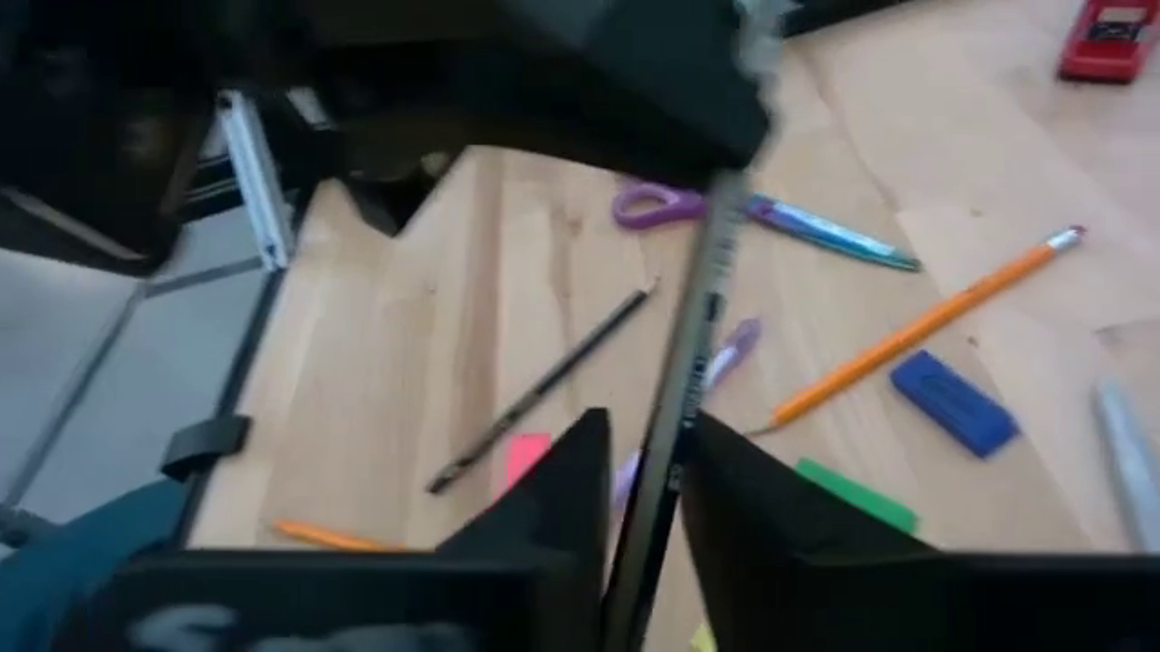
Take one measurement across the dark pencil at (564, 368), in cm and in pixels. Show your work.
True size ≈ 16.5 cm
Edge pixels: (431, 492), (654, 285)
Size in pixels = √((654 − 431)² + (492 − 285)²) = 304 px
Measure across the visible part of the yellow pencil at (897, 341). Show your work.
True size ≈ 17.7 cm
Edge pixels: (772, 420), (1083, 227)
Size in pixels = √((1083 − 772)² + (420 − 227)²) = 366 px
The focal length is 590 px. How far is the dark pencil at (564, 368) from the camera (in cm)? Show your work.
Depth = focal length × true size ÷ size in pixels = 590 × 16.5 ÷ 304 = 32.0 cm
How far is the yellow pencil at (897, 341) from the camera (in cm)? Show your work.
Depth = focal length × true size ÷ size in pixels = 590 × 17.7 ÷ 366 = 28.5 cm
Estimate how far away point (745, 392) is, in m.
0.282
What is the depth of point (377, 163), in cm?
13.2
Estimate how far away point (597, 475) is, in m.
0.077
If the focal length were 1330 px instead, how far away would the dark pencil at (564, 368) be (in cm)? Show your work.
Depth = focal length × true size ÷ size in pixels = 1330 × 16.5 ÷ 304 = 72.2 cm
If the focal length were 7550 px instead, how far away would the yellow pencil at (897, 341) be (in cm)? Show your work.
Depth = focal length × true size ÷ size in pixels = 7550 × 17.7 ÷ 366 = 365.1 cm
